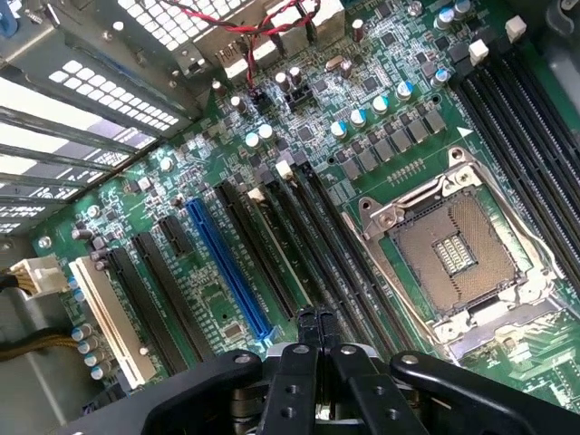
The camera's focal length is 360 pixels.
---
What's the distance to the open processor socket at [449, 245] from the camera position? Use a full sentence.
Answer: The range from the camera to the open processor socket at [449, 245] is 19.7 centimeters.
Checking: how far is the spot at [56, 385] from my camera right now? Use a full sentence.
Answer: The image puts the spot at [56, 385] at a depth of 21.1 centimeters.
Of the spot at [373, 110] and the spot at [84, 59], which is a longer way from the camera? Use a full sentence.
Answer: As for the spot at [373, 110] and the spot at [84, 59], the farther away is the spot at [373, 110].
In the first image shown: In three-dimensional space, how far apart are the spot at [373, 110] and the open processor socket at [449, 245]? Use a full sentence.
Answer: The distance of the spot at [373, 110] from the open processor socket at [449, 245] is about 8.7 centimeters.
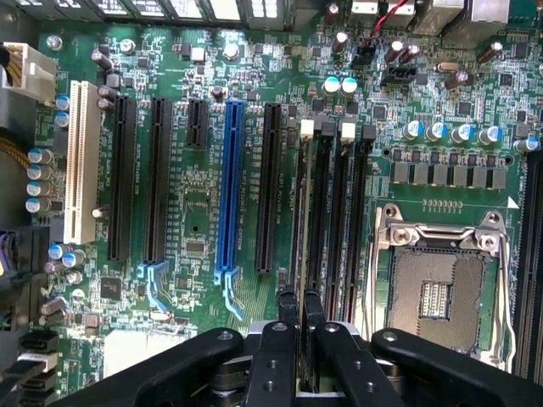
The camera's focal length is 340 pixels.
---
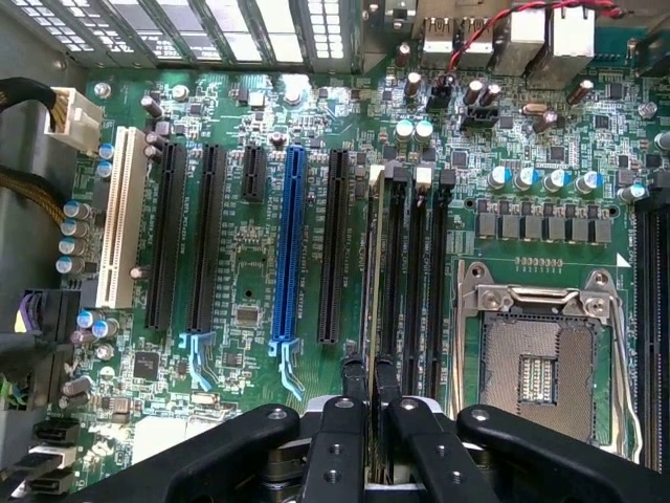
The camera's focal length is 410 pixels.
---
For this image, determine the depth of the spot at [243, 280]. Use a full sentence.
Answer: Relative to the camera, the spot at [243, 280] sits at a depth of 20.0 centimeters.
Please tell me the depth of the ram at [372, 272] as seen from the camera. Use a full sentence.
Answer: In camera coordinates, the ram at [372, 272] has a depth of 19.3 centimeters.
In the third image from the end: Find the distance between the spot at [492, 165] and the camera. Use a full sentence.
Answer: The spot at [492, 165] has a depth from the camera of 19.4 centimeters.
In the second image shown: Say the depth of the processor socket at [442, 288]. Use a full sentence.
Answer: The processor socket at [442, 288] is at a depth of 18.3 centimeters.
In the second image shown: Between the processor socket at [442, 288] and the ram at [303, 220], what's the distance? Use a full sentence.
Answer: distance from the processor socket at [442, 288] to the ram at [303, 220] is roughly 8.6 centimeters
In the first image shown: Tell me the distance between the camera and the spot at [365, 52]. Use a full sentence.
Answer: The z-distance from the camera to the spot at [365, 52] is 20.3 centimeters.
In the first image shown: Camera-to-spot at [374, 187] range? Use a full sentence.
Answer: Seen from the camera, the spot at [374, 187] lies at a depth of 20.3 centimeters.
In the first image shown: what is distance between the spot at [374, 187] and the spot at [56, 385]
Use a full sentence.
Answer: A straight line from the spot at [374, 187] to the spot at [56, 385] would be 22.2 centimeters long.
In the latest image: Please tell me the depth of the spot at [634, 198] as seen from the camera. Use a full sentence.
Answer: The depth of the spot at [634, 198] is 18.7 centimeters.
